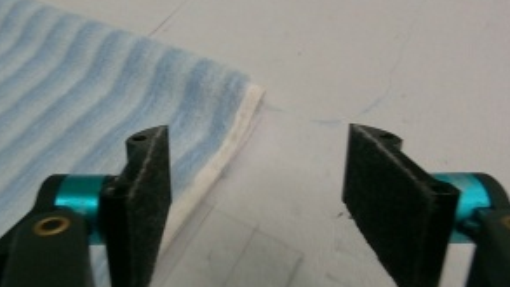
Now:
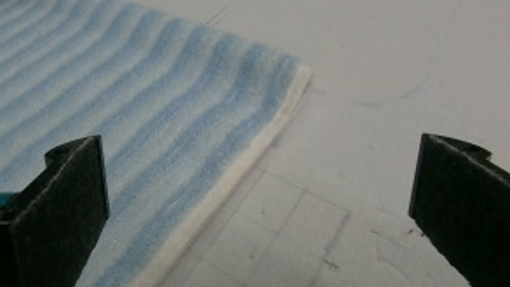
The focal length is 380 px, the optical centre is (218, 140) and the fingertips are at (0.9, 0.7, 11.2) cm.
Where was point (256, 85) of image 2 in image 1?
[202, 108]
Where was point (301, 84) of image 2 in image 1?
[251, 106]
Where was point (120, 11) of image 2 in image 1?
[55, 23]
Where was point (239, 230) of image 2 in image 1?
[182, 282]
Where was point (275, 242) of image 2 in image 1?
out of view
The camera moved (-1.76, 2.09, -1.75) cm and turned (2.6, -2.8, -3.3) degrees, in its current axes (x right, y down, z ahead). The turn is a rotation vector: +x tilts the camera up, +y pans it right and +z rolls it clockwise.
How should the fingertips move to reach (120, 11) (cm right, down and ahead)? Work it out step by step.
Same point in image 1: (55, 23)
Lens distortion: small
Without the rotation = (55, 23) rotated by (-2.6, 2.8, 3.3) degrees = (85, 35)
Shift in x = 85 − 120 = -35 px
Pixels from centre = 85 − 218 = -133 px
Depth = (focal length × move right − pixels from centre × move ahead) / shift = (380 × (-1.76) − (-133) × (-1.75)) / (-35) = (-668.8 − 232.75) / (-35) = -901.55 / (-35) = 25.8 cm
Right of the camera = (x − centre x) × depth / focal length = (120 − 218) × 25.8 / 380 = -6.7 cm
Down from the camera = (y − centre y) × depth / focal length = (11 − 140) × 25.8 / 380 = -8.8 cm
From the fingertips = (right, down, depth) − fingertips = (-6.7, -8.8, 25.8) − (0.9, 0.7, 11.2) = (-7.6, -9.5, 14.6) cm
If I closed now, would that point be between the fingertips? no
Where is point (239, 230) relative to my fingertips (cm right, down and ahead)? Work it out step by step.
Same point in image 1: (182, 282)
Lens distortion: small
Without the rotation = (182, 282) rotated by (-2.6, 2.8, 3.3) degrees = (191, 300)
Shift in y = 300 − 230 = 70 px
Pixels from centre = 300 − 140 = 160 px
Depth = (focal length × move down − pixels from centre × move ahead) / shift = (380 × 2.09 − 160 × (-1.75)) / 70 = (794.2 − (-280)) / 70 = 1074.2 / 70 = 15.3 cm
Right of the camera = (x − centre x) × depth / focal length = (239 − 218) × 15.3 / 380 = 0.8 cm
Down from the camera = (y − centre y) × depth / focal length = (230 − 140) × 15.3 / 380 = 3.6 cm
From the fingertips = (right, down, depth) − fingertips = (0.8, 3.6, 15.3) − (0.9, 0.7, 11.2) = (-0.1, 2.9, 4.1) cm
If I closed now, would that point be between the fingertips? no
